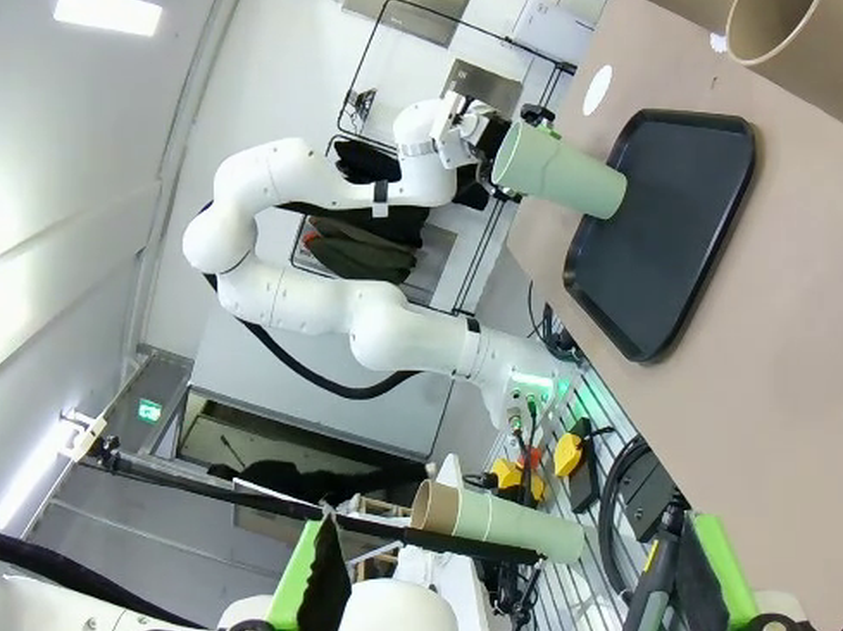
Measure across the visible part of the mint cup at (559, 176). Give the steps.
Actual size: about 7.4 cm
Opposite edges: (551, 201), (570, 146)
Apparent size = sqrt((570 - 551)^2 + (201 - 146)^2) = 58 px
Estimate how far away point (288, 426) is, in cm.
478.5
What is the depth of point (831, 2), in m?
0.24
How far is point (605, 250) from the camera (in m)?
0.78
